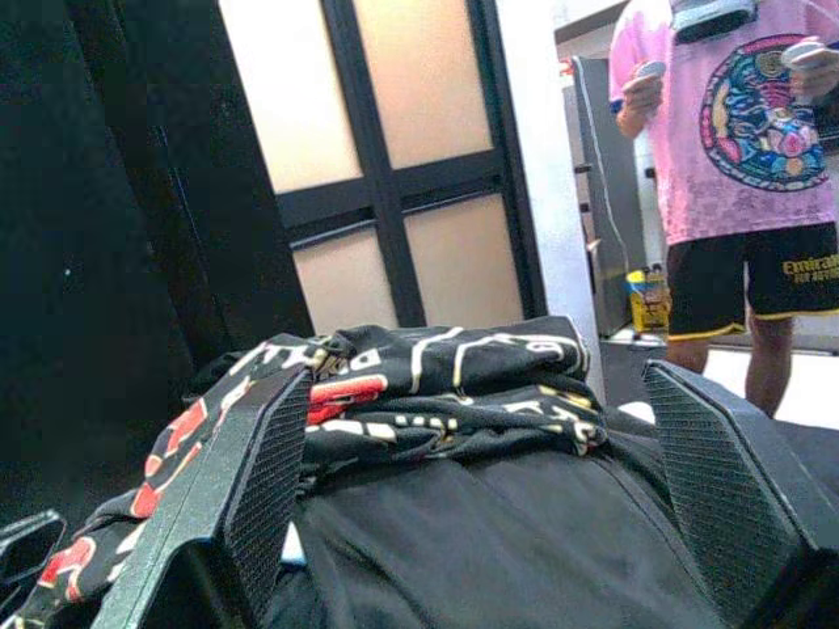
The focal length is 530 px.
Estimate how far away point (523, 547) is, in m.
0.208
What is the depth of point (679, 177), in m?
1.163
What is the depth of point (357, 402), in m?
0.277
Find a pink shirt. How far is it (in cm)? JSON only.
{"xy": [741, 169], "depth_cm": 108.3}
